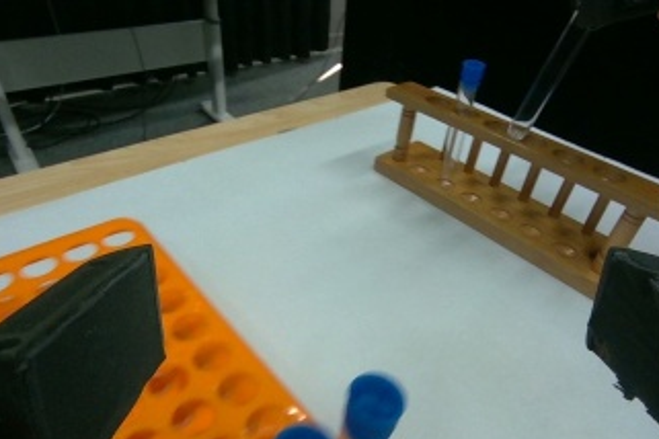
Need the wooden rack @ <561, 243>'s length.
About 21.3 cm
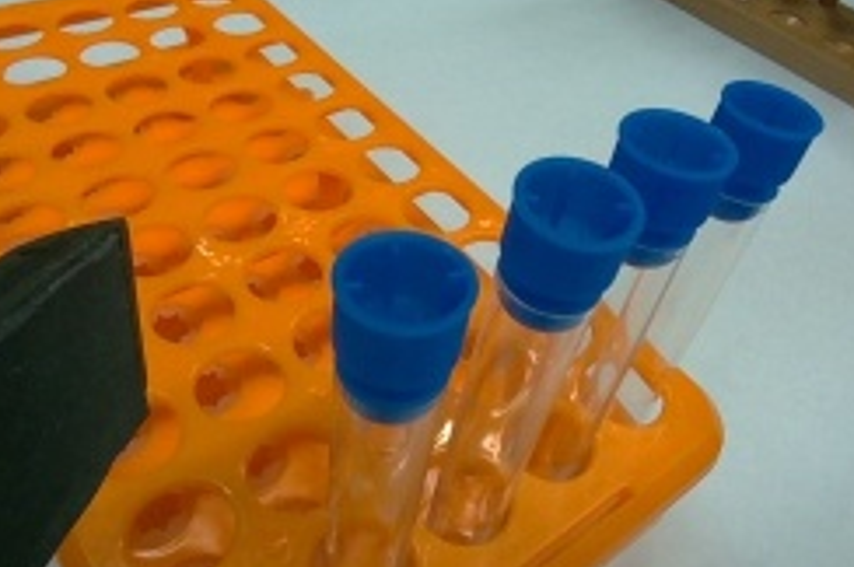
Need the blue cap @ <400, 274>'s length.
About 2.1 cm
